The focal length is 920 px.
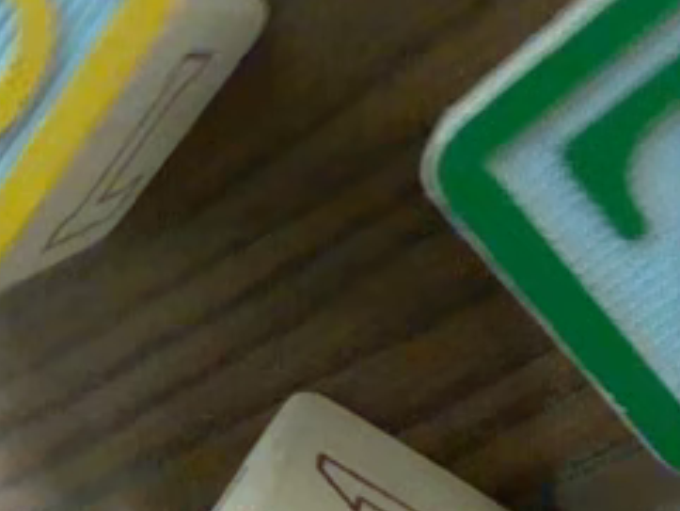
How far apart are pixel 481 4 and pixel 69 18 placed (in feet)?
0.136

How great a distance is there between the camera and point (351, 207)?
9.2 cm

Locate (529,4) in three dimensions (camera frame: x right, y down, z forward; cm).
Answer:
(1.8, -2.3, 8.7)

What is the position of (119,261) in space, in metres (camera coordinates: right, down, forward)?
(-0.023, 0.001, 0.096)

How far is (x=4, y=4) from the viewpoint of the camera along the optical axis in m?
0.062

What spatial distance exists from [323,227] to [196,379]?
2.2 centimetres

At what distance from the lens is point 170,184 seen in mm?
94

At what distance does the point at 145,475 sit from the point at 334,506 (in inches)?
1.25

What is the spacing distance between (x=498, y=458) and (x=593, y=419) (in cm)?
1.1

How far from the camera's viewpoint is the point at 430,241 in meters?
0.092

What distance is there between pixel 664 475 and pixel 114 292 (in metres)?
0.060

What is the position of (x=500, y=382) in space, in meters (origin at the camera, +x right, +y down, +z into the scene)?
(0.016, 0.013, 0.094)

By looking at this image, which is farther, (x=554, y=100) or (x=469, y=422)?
(x=469, y=422)

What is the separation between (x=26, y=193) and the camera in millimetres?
63

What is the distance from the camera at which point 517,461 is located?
95 millimetres

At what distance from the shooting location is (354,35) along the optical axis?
89 millimetres

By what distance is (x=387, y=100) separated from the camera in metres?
0.090

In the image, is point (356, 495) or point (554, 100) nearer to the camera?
point (554, 100)

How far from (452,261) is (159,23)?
0.139 ft

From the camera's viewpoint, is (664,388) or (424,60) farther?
(424,60)

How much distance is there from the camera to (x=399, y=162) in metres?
0.091
